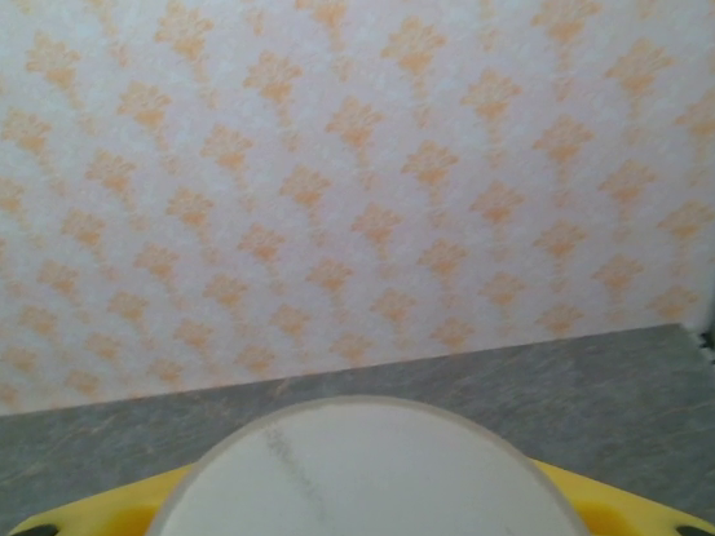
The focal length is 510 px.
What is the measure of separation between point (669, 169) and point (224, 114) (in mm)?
485

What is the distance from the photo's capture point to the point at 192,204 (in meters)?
0.60

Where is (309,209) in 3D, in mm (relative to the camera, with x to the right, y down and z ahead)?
(-56, -68, 597)

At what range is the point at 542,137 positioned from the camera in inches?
21.13

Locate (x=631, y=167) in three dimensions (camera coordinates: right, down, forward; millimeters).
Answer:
(300, -110, 549)

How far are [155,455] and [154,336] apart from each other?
0.16m

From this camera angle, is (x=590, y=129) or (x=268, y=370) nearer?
(x=590, y=129)

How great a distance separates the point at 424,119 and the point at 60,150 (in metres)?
0.41

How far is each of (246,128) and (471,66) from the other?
0.792 feet

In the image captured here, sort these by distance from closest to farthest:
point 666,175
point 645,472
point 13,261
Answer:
1. point 645,472
2. point 666,175
3. point 13,261

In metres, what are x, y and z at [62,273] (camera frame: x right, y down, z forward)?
(-0.388, 0.007, 0.664)

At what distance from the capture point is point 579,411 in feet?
1.92

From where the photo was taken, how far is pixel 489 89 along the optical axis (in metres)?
0.51

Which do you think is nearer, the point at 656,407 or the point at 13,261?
the point at 656,407

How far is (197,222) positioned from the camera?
24.17 inches

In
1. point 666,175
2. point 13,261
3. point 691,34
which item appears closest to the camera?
point 691,34

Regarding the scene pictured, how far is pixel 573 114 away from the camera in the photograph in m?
0.52

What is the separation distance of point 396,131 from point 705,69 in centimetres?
30.6

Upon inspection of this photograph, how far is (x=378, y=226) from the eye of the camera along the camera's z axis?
1.985ft

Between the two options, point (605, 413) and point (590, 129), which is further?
point (605, 413)

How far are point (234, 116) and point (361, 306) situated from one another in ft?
0.93

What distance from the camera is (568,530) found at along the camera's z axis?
60 mm

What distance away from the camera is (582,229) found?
59.5 centimetres
